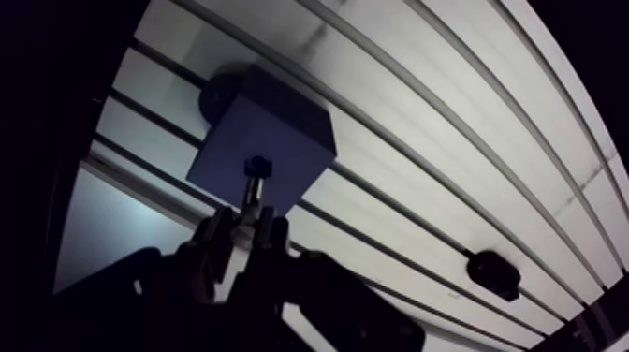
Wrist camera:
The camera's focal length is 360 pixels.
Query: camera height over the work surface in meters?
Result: 0.270 meters
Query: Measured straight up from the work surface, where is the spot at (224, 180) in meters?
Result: 0.072 meters
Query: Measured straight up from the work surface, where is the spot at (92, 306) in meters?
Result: 0.211 meters
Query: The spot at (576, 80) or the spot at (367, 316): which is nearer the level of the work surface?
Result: the spot at (576, 80)
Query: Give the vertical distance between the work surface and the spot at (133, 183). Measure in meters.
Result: 0.000 meters
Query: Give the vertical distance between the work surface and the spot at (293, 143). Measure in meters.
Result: 0.071 meters
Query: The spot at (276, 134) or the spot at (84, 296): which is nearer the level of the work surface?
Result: the spot at (276, 134)
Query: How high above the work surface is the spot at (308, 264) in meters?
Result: 0.184 meters
